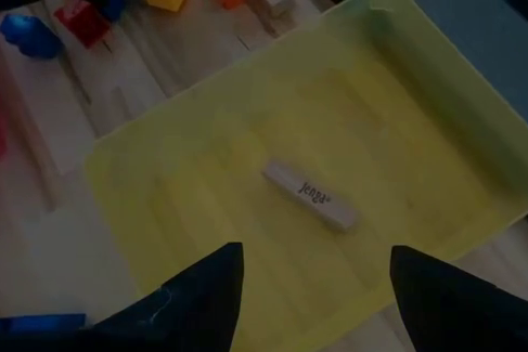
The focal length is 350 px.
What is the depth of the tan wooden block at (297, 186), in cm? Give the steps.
Physical size ≈ 7.5 cm
Edge pixels: (265, 166), (354, 222)
Size in pixels = √((354 - 265)² + (222 - 166)²) = 105 px
Depth = focal length × physical size / size in pixels = 350 × 7.5 / 105 = 25.0 cm
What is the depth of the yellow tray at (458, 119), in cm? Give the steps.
Physical size ≈ 28.0 cm
Edge pixels: (140, 292), (475, 70)
Size in pixels = √((475 - 140)² + (292 - 70)²) = 402 px
Depth = focal length × physical size / size in pixels = 350 × 28.0 / 402 = 24.4 cm
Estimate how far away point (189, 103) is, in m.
0.26
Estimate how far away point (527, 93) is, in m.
1.20
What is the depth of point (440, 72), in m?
0.26
